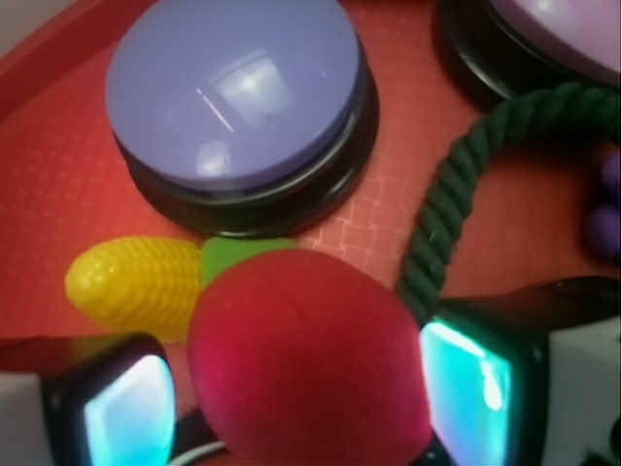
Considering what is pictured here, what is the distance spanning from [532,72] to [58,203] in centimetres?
18.0

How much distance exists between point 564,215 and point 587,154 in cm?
2.6

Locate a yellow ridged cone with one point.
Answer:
(136,282)

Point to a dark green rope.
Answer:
(441,214)

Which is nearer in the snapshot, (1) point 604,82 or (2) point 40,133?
(1) point 604,82

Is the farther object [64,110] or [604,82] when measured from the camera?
[64,110]

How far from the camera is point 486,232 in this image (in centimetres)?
10.5

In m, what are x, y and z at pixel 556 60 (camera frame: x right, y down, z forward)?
(0.079, -0.054, 0.087)

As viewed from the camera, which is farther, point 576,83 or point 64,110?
point 64,110

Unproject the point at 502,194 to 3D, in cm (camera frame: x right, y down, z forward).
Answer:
(7.1, -1.5, 10.7)

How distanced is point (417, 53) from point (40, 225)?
16.9 centimetres

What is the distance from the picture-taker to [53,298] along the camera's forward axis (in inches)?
4.67

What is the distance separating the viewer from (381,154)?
116 mm

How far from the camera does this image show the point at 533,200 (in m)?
0.105

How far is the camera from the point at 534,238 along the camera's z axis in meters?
0.103

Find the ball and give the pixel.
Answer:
[312, 358]

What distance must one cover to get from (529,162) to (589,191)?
0.023 meters

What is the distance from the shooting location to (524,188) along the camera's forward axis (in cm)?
10.6

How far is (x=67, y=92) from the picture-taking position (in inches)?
5.49

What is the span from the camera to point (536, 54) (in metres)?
0.089
